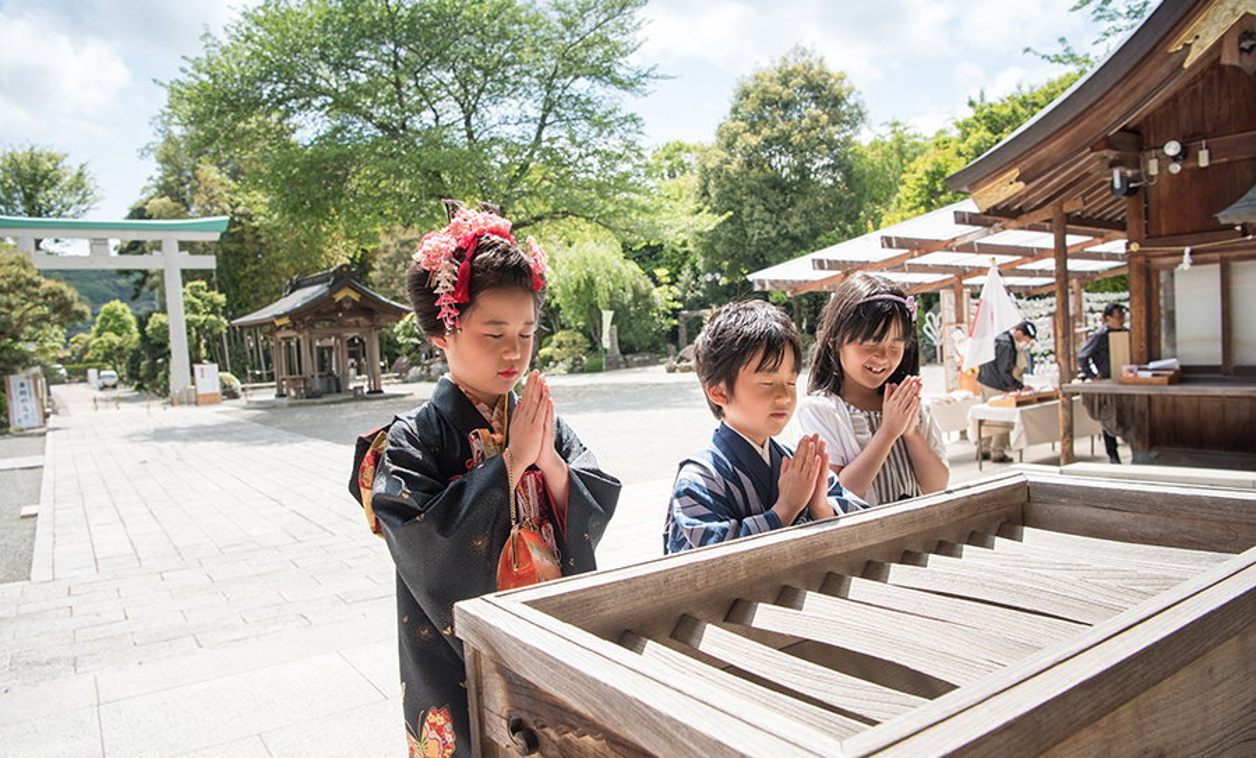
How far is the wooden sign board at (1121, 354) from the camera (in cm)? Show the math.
Endpoints: (1117, 330), (1119, 378)
True size ≈ 40.5 cm
Apparent size = √((1119 - 1117)² + (378 - 330)²) = 48 px
Focal length ≈ 750 px
Distance = focal length × true size / apparent size = 750 × 40.5 / 48 = 632.8 cm
